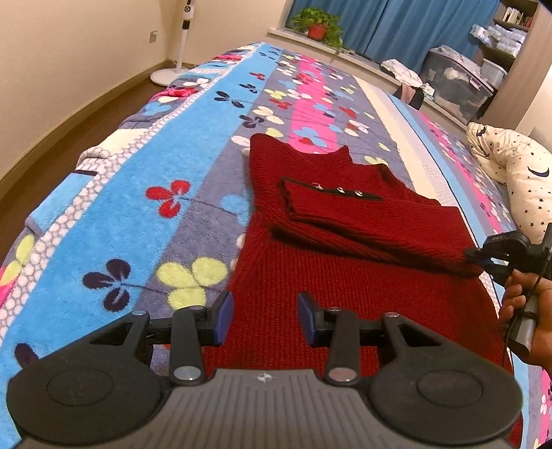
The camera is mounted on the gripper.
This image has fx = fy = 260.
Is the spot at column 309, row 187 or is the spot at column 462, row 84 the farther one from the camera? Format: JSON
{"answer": "spot at column 462, row 84"}
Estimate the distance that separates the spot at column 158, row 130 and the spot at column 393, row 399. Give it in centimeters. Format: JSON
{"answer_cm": 44.6}
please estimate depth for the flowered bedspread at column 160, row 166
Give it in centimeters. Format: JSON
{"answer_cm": 33.4}
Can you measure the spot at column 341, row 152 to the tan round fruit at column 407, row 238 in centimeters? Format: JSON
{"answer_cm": null}
